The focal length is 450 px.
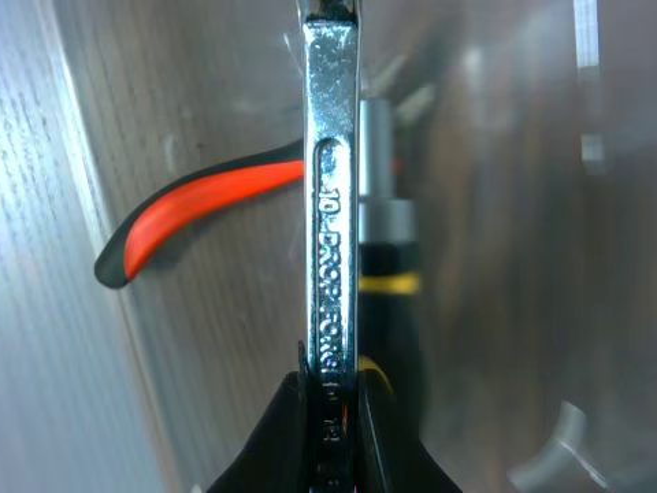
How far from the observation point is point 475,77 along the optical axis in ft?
0.477

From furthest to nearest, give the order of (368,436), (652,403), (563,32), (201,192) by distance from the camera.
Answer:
(652,403) > (563,32) > (201,192) > (368,436)

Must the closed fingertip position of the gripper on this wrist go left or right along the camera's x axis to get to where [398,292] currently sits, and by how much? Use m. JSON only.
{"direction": "right", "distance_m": 0.025}

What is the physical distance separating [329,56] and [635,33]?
0.134 m

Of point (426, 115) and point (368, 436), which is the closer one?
point (368, 436)

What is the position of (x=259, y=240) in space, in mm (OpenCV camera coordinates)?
(-23, -2, 146)

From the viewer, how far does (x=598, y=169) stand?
157mm

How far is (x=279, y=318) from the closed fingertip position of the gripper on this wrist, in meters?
0.059

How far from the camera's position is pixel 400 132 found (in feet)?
0.477

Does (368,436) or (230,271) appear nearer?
(368,436)

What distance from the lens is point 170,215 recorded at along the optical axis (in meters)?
0.127

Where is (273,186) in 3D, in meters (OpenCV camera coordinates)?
(-0.016, -0.017, 0.128)

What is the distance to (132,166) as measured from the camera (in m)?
0.137

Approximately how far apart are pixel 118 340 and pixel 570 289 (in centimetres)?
16.1

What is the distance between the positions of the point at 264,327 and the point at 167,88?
8.2 centimetres

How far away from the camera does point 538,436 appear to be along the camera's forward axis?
174 mm

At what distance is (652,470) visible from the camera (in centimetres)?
18.5

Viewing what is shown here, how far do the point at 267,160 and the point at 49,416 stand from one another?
0.370 ft

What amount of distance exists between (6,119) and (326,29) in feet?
0.360

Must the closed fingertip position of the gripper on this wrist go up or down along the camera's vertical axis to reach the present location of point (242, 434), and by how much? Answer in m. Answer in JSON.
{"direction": "down", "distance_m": 0.032}

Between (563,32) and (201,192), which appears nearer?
(201,192)

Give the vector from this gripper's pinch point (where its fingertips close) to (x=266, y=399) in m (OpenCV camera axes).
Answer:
(-0.021, 0.019, 0.061)

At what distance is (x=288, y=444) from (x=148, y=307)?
9.8 cm

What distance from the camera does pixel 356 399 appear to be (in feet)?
0.265

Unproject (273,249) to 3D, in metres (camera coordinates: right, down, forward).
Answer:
(-0.018, 0.001, 0.147)

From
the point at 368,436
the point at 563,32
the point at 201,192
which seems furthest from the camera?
the point at 563,32

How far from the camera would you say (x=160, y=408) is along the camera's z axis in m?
0.152
